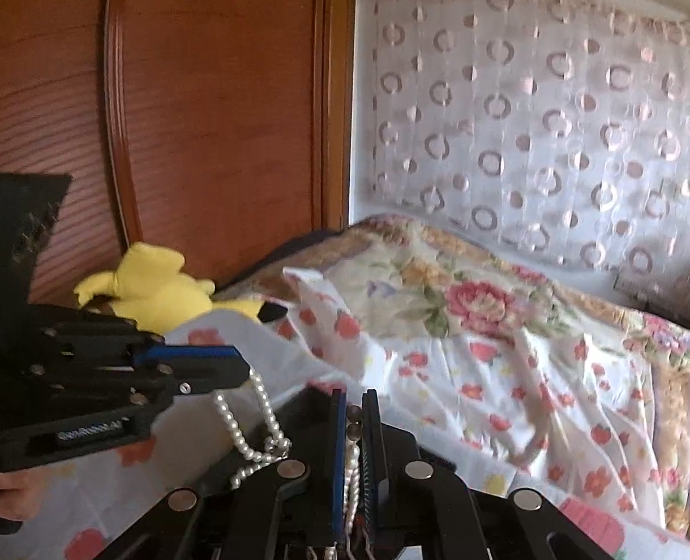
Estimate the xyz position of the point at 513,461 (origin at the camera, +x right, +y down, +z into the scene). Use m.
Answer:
(0.295, 0.311, 0.498)

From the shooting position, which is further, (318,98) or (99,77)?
(318,98)

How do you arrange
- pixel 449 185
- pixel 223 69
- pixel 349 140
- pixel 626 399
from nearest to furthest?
pixel 626 399
pixel 223 69
pixel 449 185
pixel 349 140

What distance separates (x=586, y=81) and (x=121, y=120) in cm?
185.6

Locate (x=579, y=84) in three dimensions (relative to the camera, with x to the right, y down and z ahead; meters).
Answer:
(1.122, -0.996, 1.218)

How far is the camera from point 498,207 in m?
1.761

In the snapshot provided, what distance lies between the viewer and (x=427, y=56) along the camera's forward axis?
64.11 inches

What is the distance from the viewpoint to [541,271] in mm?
1735

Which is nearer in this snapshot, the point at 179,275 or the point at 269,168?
the point at 179,275

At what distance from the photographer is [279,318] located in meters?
0.741

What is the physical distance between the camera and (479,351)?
758 millimetres

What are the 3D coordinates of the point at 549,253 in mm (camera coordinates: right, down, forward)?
(1111, -167, 1670)

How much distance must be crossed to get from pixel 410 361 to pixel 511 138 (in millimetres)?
1431

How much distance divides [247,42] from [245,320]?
0.828 meters

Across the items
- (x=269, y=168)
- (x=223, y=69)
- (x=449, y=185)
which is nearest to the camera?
(x=223, y=69)

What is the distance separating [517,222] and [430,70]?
3.184 ft

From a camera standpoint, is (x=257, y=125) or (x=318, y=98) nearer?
(x=257, y=125)

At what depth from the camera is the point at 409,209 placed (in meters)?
2.102

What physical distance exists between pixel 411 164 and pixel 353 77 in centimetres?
68.8

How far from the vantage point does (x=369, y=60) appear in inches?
71.82

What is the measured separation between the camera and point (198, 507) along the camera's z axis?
6.1cm

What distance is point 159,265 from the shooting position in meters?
0.594

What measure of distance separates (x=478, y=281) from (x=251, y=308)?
2.323 ft
